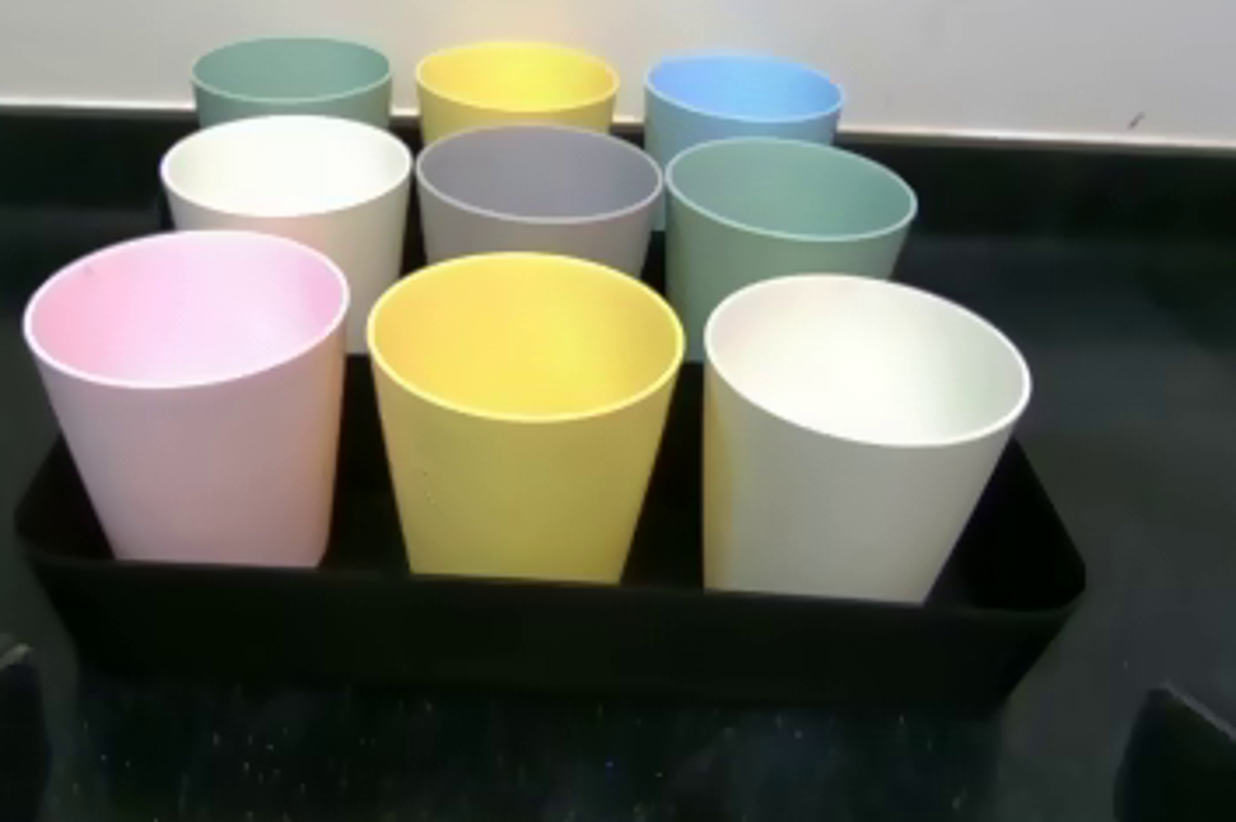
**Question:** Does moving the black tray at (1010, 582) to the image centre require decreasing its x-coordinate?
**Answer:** yes

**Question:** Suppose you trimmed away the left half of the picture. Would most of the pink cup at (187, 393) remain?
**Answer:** no

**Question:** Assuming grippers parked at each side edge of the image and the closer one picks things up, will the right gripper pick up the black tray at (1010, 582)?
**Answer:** yes

